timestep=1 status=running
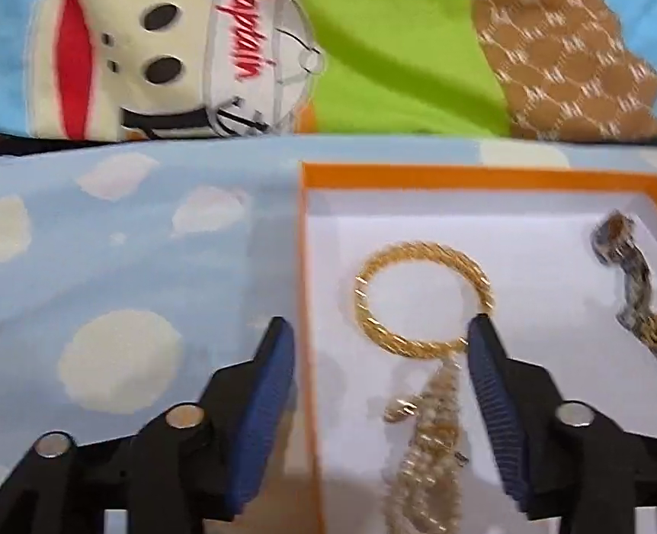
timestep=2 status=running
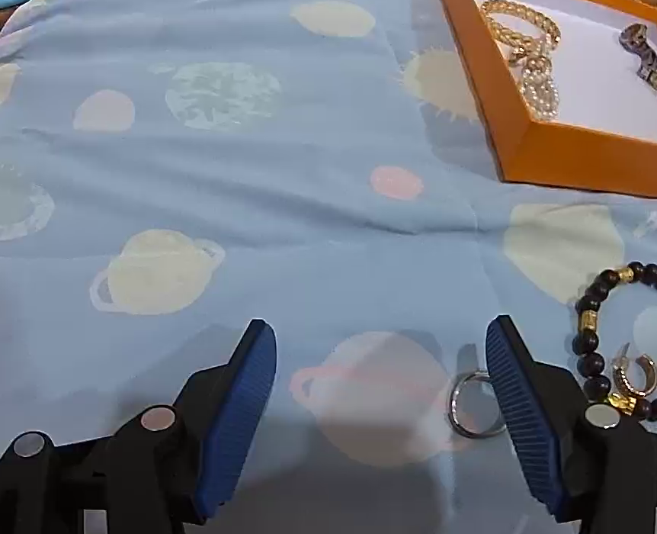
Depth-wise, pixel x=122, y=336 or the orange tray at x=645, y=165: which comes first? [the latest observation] pixel x=122, y=336
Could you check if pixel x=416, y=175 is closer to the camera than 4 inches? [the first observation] No
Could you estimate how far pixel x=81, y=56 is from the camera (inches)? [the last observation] 7.9
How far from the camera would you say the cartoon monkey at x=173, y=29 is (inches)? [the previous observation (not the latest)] 10.4
